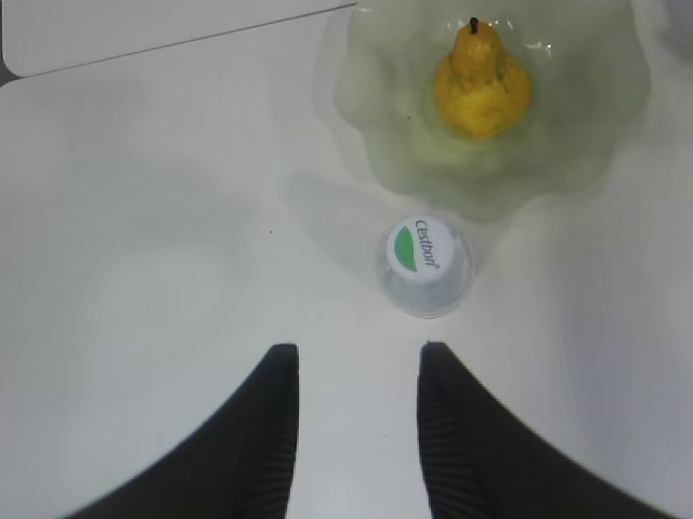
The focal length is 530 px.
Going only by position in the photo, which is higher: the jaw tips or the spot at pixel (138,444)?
the jaw tips

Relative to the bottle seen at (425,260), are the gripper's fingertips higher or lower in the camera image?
lower

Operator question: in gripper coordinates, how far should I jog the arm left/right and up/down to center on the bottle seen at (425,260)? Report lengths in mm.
right 33 millimetres and down 23 millimetres

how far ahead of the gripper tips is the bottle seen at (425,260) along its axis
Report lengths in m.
0.124 metres

